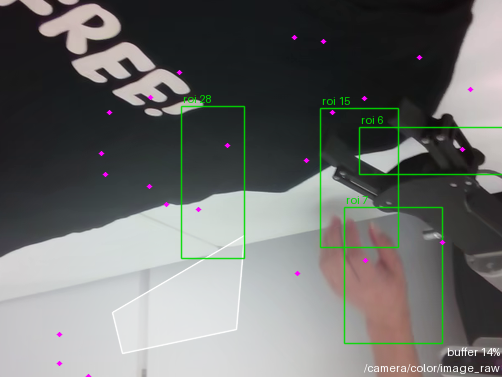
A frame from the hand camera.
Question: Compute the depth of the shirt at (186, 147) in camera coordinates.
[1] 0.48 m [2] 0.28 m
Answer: [1]

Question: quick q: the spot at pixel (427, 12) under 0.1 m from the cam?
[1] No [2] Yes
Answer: [1]

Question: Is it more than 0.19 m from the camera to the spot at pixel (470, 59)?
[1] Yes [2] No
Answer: [1]

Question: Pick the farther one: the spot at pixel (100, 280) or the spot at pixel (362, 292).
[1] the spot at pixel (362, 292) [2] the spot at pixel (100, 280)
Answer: [2]

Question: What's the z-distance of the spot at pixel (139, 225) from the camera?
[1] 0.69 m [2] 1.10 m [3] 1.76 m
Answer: [1]

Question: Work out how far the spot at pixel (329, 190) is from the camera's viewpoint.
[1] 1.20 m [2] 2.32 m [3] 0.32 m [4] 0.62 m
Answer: [4]

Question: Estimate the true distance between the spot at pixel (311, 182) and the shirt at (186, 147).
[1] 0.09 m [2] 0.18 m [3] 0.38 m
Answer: [2]

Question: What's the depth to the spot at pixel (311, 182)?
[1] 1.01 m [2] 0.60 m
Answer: [2]

